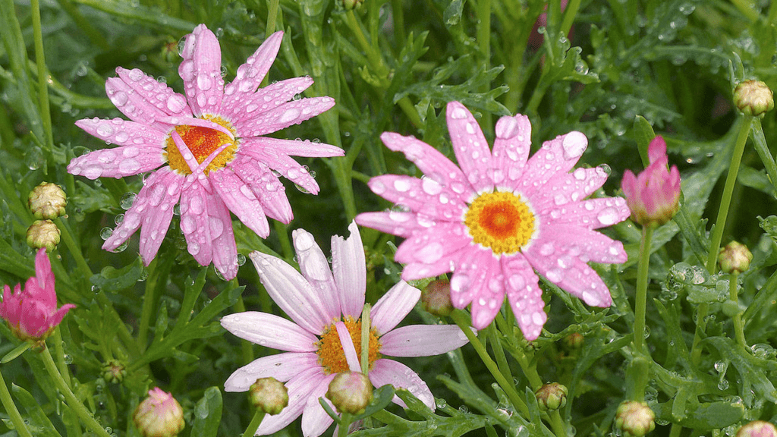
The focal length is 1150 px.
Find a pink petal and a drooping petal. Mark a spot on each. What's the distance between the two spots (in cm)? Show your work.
Pink petal: pixel (291, 147), depth: about 25.1 cm
Drooping petal: pixel (286, 116), depth: about 24.9 cm
Gap in the image plane: about 0.7 cm
Depth gap = 25.1 - 24.9 = 0.2 cm
Straight-line distance = sqrt(gap in the image plane^2 + depth gap^2) = sqrt(0.7^2 + 0.2^2) = 0.7 cm
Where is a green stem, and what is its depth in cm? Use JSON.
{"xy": [71, 397], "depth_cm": 22.9}
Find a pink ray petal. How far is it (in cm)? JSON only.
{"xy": [270, 331], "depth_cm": 24.5}
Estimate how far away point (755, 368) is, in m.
0.25
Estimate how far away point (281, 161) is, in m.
0.25
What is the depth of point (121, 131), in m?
0.25
